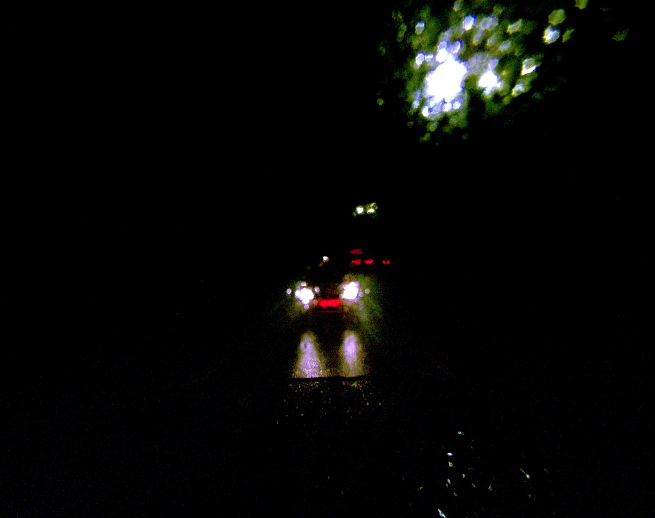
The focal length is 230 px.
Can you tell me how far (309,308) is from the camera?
5.90 metres

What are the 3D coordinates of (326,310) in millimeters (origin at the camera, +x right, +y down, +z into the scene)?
(-56, 1230, 5835)

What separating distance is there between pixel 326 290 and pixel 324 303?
1.20 ft

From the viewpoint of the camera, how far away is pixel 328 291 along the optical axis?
5.93 metres

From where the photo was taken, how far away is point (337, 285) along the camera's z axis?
5.95 meters

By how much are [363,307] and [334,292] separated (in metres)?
2.29

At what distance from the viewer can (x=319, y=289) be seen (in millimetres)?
6326

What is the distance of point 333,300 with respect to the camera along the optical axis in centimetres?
589

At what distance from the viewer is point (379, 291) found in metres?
11.5

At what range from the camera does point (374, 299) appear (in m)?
9.28

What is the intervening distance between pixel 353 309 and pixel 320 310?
35.0 inches

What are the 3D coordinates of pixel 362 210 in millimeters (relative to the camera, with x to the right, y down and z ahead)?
(5953, -9044, 40629)

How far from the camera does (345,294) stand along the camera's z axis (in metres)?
6.19

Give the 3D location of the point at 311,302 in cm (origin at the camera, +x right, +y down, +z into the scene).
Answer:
(-47, 110, 612)

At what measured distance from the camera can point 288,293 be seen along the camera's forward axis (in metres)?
12.2

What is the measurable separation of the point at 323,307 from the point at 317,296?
34 centimetres
